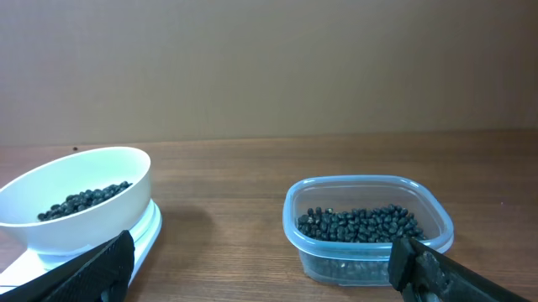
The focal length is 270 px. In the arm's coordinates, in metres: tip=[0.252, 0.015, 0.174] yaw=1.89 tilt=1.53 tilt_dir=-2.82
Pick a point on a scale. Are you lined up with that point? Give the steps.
Scale: at (32, 264)
Where the gripper would land, going straight down: below the picture
Error right in the picture ≈ -0.282 m
Error up in the picture ≈ 0.147 m
Picture right, in the arm's axes = (cos(yaw), sin(yaw)) = (cos(1.89), sin(1.89)) = (-0.314, 0.949)
Picture up, in the arm's axes = (-sin(yaw), cos(yaw)) = (-0.949, -0.314)
Move = error right × picture right + error up × picture up = -0.282 × (-0.314, 0.949) + 0.147 × (-0.949, -0.314) = (-0.051, -0.314) m
New position = tip + move = (0.252, 0.015) + (-0.051, -0.314) = (0.201, -0.299) m
Distance to move = √((-0.051)² + (-0.314)²) = 0.318 m
Lined up (within 0.02 m)? 0.318 ≥ 0.02, so no
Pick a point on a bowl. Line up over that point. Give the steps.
Bowl: at (92, 169)
Where the gripper would land, going straight down: below the picture
Error right in the picture ≈ -0.262 m
Error up in the picture ≈ 0.269 m
Picture right, in the arm's axes = (cos(yaw), sin(yaw)) = (cos(1.89), sin(1.89)) = (-0.314, 0.949)
Picture up, in the arm's axes = (-sin(yaw), cos(yaw)) = (-0.949, -0.314)
Move = error right × picture right + error up × picture up = -0.262 × (-0.314, 0.949) + 0.269 × (-0.949, -0.314) = (-0.173, -0.333) m
New position = tip + move = (0.252, 0.015) + (-0.173, -0.333) = (0.079, -0.318) m
Distance to move = √((-0.173)² + (-0.333)²) = 0.375 m
Already lined up (within 0.02 m)? 0.375 ≥ 0.02, so no
